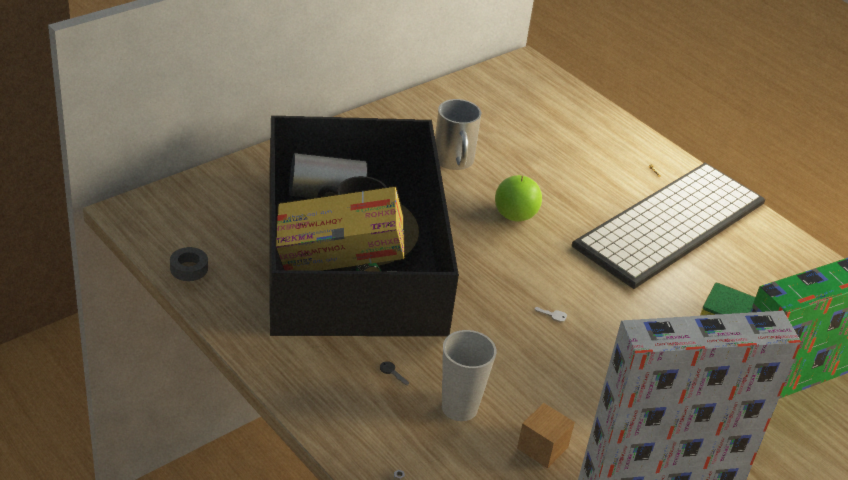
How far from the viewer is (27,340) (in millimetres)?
2757

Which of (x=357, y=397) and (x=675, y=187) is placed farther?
(x=675, y=187)

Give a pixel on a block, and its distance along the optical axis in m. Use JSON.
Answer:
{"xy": [545, 435], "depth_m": 1.654}

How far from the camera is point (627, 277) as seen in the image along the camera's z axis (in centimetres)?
197.2

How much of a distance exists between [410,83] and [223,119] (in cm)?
41.3

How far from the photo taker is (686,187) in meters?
2.165

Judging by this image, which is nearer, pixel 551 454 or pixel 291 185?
pixel 551 454

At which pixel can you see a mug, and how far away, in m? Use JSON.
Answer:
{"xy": [321, 174], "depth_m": 1.979}

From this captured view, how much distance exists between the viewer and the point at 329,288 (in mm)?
1768

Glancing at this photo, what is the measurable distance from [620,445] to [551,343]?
0.346m

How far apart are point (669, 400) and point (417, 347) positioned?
44.8 cm

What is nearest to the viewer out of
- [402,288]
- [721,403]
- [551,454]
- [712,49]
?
[721,403]

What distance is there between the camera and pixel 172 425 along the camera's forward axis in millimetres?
2478

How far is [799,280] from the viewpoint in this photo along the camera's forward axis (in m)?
1.732

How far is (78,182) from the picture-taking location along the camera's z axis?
198.2 centimetres

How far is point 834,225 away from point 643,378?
2.089 metres

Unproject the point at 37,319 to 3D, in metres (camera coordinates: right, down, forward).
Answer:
(-0.841, 0.173, 2.764)

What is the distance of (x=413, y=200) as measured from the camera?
2.086 metres

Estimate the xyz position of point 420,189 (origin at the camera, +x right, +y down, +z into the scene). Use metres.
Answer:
(-0.006, -0.084, 2.111)
